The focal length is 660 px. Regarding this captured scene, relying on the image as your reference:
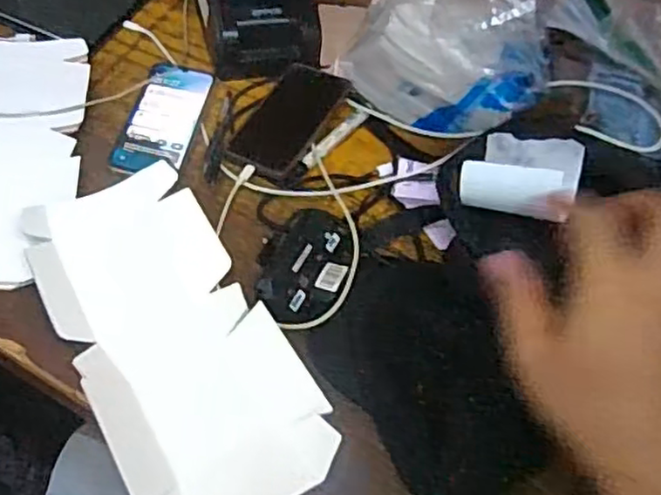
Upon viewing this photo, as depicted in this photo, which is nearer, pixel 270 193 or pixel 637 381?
pixel 637 381

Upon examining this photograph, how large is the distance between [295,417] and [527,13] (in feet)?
1.169

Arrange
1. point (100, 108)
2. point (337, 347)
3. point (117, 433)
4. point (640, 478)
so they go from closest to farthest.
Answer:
point (640, 478)
point (117, 433)
point (337, 347)
point (100, 108)

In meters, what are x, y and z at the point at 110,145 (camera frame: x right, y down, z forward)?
(-0.235, -0.108, 0.668)

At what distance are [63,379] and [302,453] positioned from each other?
0.206m

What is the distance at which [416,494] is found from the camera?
57.2 centimetres

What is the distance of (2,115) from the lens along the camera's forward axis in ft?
2.108

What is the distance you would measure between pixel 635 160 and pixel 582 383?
0.368 meters

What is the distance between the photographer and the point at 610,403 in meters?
0.392

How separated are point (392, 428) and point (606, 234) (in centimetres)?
25.0

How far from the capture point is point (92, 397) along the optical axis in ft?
1.680

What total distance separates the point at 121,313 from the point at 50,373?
79mm

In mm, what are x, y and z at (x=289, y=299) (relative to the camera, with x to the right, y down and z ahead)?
(-41, 44, 594)

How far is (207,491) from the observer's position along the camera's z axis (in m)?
0.518

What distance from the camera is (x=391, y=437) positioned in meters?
0.584

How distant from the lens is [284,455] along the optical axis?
0.538 meters

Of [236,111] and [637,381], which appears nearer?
[637,381]

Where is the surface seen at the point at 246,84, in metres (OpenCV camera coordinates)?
(-0.101, -0.193, 0.765)

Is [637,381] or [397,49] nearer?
[637,381]

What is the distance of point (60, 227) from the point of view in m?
0.589

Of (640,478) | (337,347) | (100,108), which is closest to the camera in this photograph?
(640,478)

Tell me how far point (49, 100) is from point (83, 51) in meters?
0.082

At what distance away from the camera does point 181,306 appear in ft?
1.956
